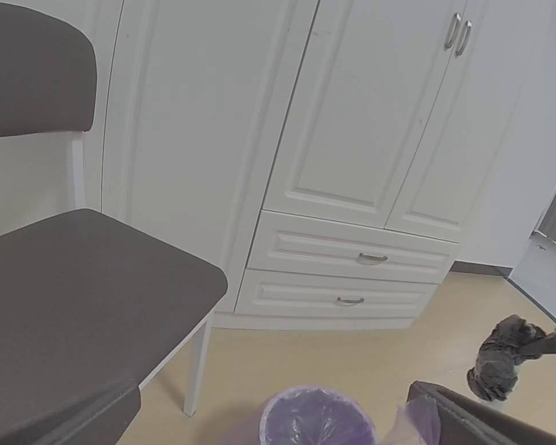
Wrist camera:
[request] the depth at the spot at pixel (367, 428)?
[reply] 0.482 meters
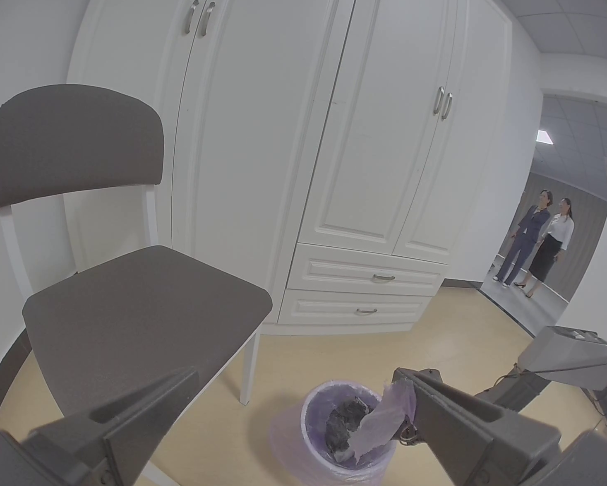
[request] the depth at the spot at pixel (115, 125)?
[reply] 0.315 meters
